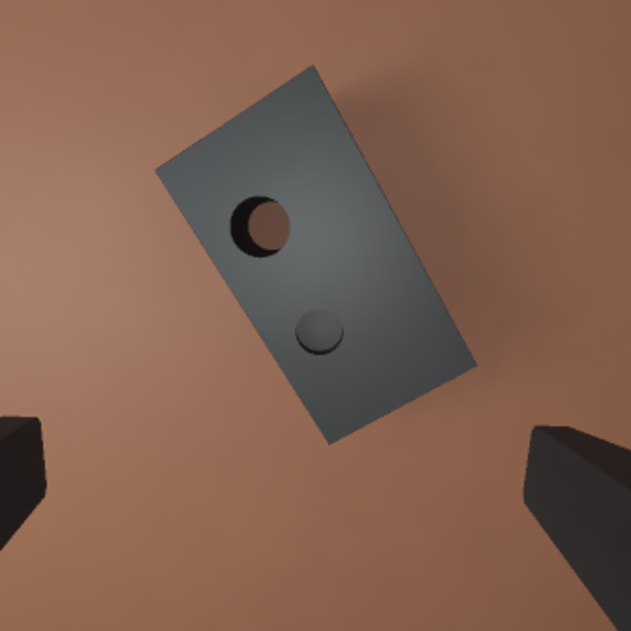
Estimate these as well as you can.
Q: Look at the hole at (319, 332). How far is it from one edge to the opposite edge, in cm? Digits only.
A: 2
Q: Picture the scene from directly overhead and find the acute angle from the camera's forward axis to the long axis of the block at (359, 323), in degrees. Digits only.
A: 29
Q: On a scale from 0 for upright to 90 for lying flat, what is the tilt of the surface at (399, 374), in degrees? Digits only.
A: 90
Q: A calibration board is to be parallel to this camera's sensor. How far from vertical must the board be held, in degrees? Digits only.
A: 78
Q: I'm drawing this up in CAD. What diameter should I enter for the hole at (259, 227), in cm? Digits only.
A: 3
